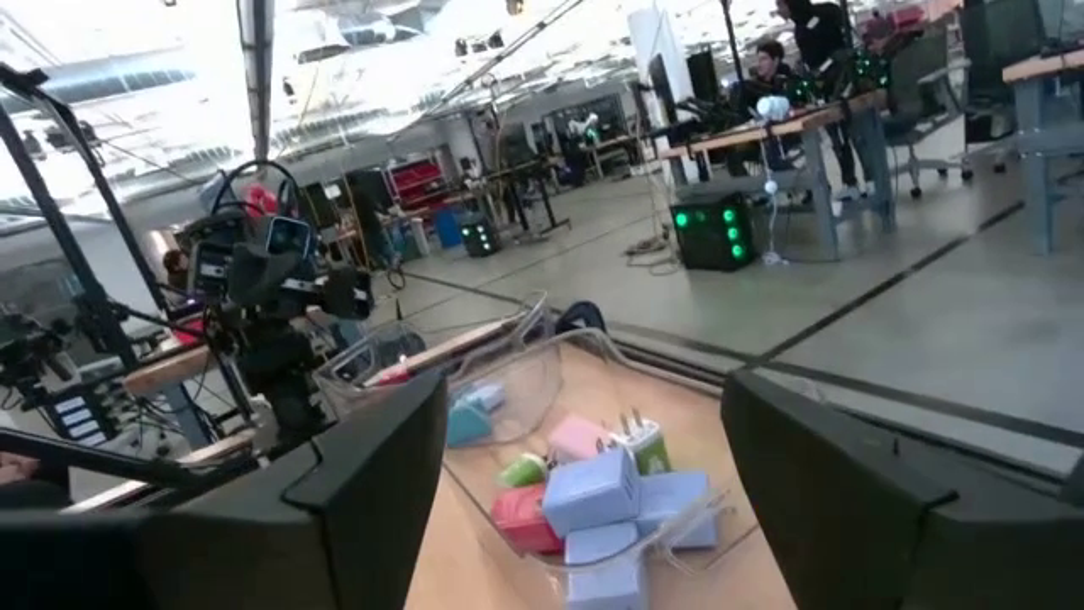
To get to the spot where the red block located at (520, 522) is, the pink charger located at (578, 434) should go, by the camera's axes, 4.4 centimetres left, 4.7 centimetres down and 5.8 centimetres back.
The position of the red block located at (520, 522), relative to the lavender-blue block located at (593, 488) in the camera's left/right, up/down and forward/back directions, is 4.7 centimetres left, 3.6 centimetres down and 3.7 centimetres forward.
